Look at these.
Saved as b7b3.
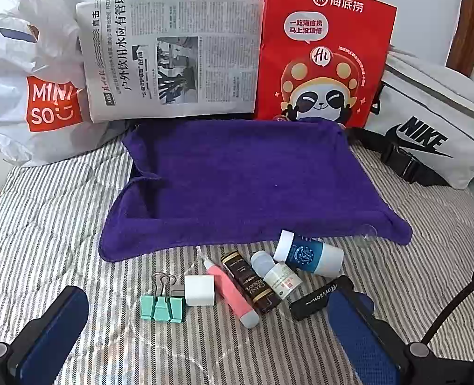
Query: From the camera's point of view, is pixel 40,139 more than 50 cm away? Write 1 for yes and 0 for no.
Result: 0
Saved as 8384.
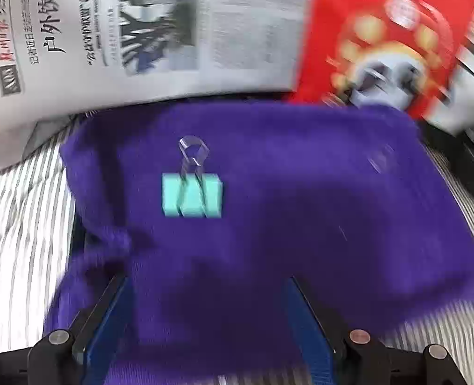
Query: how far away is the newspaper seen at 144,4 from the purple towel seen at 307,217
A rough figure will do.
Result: 19 cm.
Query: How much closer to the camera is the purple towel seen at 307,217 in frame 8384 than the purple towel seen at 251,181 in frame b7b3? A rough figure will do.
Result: 20 cm.
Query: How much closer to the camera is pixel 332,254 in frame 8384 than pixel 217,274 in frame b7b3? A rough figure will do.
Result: 10 cm.
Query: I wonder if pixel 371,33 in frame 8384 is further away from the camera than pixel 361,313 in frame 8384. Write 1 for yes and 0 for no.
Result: 1
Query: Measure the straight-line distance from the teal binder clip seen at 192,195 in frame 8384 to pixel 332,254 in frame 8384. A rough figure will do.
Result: 10 cm.
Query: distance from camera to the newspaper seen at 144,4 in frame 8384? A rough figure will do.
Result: 15 cm.
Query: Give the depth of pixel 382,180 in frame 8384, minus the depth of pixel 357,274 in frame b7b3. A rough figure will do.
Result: -8 cm.
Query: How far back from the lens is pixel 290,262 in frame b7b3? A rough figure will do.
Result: 30 cm.
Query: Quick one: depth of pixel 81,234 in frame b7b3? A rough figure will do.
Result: 32 cm.
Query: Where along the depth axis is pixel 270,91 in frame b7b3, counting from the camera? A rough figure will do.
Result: 45 cm.
